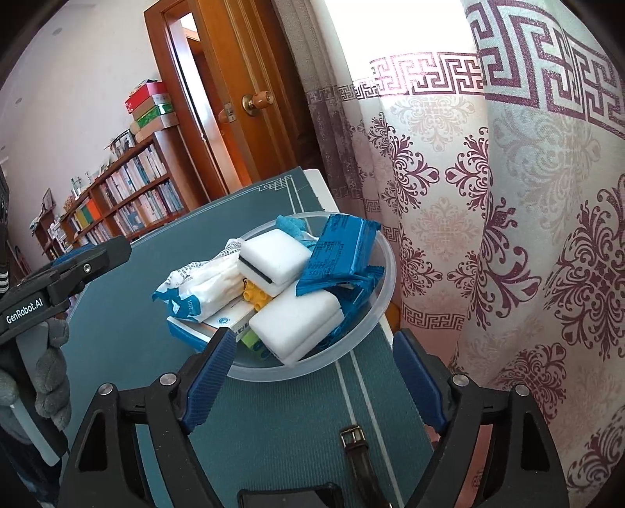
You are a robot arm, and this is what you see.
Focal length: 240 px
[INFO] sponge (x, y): (275, 262)
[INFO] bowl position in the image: (384, 281)
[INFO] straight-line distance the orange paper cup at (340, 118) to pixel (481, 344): No orange paper cup visible.
